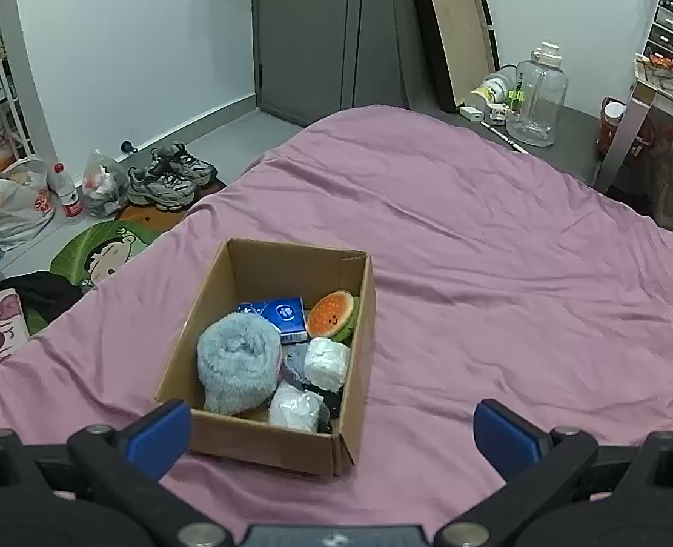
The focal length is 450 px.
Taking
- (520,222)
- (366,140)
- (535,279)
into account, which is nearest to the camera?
(535,279)

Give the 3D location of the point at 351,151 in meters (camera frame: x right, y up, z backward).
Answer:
(0.025, 0.204, -0.739)

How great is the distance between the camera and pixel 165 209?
132.4 centimetres

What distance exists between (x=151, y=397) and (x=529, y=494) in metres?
0.42

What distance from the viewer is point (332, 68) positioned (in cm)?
152.8

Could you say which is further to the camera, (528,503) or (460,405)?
(460,405)

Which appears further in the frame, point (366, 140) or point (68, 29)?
point (68, 29)

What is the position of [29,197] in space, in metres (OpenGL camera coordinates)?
(-0.980, 0.258, -1.192)

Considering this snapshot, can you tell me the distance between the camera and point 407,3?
0.84 meters

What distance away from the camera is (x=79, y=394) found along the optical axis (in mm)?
414

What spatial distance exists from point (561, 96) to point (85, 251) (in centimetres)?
131.1

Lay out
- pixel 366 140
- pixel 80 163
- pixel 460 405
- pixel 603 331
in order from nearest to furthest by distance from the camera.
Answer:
pixel 460 405 → pixel 603 331 → pixel 366 140 → pixel 80 163

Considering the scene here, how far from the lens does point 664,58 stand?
2.310ft

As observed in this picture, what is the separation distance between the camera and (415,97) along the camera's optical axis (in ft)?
3.10

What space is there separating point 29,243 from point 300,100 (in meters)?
1.14

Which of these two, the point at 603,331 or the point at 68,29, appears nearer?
the point at 603,331

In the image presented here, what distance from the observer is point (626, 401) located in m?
0.42

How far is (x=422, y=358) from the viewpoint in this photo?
46.0cm

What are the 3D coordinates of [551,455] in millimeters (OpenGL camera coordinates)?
(45, -37, -80)

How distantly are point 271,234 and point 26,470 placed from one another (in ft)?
1.75

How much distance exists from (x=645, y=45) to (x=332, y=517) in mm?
1078

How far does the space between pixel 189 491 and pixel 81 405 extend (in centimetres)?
15.6

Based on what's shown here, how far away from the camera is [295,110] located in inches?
69.40
